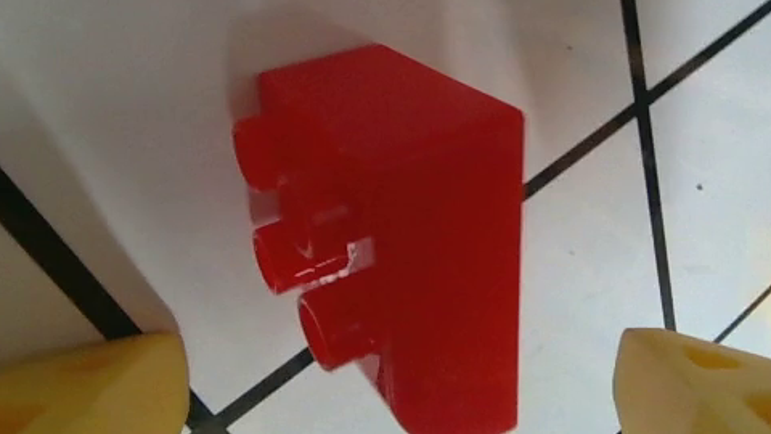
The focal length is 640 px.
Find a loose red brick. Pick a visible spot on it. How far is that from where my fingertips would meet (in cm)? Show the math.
Where the fingertips would meet: at (396, 357), depth ≈ 9.4 cm
Loose red brick: at (391, 243), depth ≈ 6.4 cm
Ahead = object depth − fingertip depth = 6.4 − 9.4 = -3.0 cm
Right of the fingertips ≈ -0.1 cm
Down from the fingertips ≈ -2.2 cm
Distance = √(ahead² + right² + down²) = √((-3.0)² + (-0.1)² + (-2.2)²) = 3.7 cm
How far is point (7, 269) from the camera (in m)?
0.08
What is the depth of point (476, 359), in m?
0.08
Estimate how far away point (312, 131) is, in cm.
6.9
